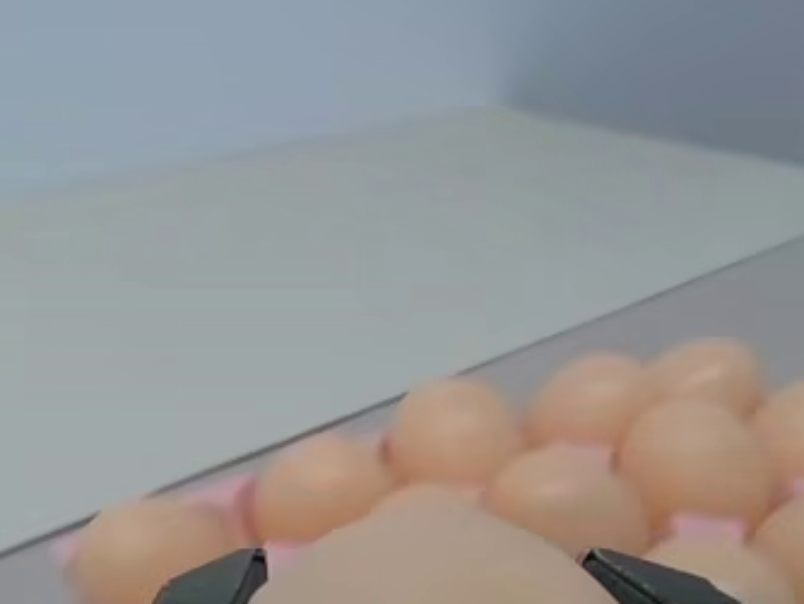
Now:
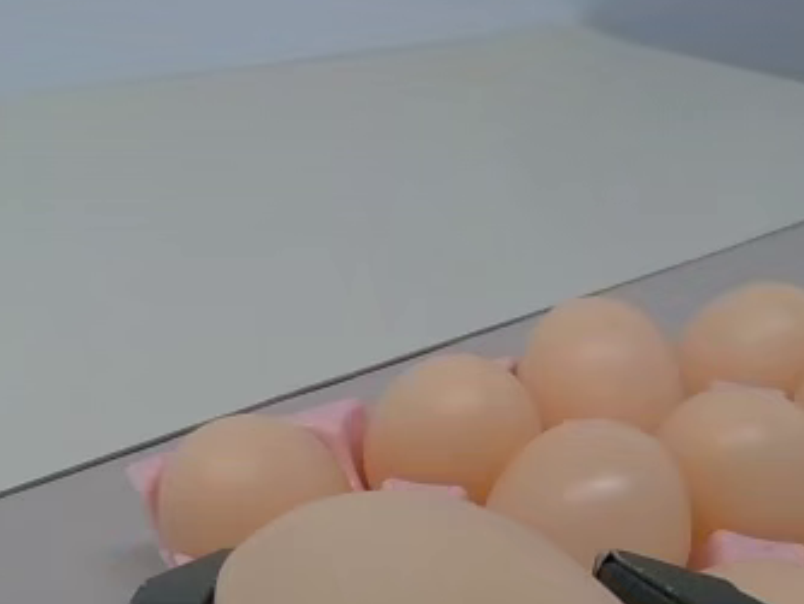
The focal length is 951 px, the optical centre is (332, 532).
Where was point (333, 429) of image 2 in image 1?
[227, 504]
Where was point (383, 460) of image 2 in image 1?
[265, 528]
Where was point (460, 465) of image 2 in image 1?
[326, 528]
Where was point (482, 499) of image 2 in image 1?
hidden
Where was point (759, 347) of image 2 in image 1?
[594, 411]
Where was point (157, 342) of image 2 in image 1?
[92, 433]
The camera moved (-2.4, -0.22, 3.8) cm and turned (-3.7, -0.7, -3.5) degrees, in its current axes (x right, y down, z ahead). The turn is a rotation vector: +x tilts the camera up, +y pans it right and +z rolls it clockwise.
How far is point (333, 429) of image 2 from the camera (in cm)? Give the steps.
Match in image 1: (227, 504)
Lens distortion: small
Without the rotation = (227, 504) rotated by (3.7, 0.7, 3.5) degrees = (242, 436)
Parallax in x = 242 - 333 = -91 px
Pixels from centre = 242 - 332 = -90 px
Depth = (focal length × move right - pixels from centre × move ahead) / parallax = (951 × (-2.4) - (-90) × 3.8) / (-91) = (-2282.4 - (-342)) / (-91) = -1940.4 / (-91) = 21.3 cm
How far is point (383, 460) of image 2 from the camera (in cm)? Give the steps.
Match in image 1: (265, 528)
Lens distortion: small
Without the rotation = (265, 528) rotated by (3.7, 0.7, 3.5) degrees = (279, 463)
Parallax in x = 279 - 383 = -104 px
Pixels from centre = 279 - 332 = -53 px
Depth = (focal length × move right - pixels from centre × move ahead) / parallax = (951 × (-2.4) - (-53) × 3.8) / (-104) = (-2282.4 - (-201.4)) / (-104) = -2081 / (-104) = 20.0 cm
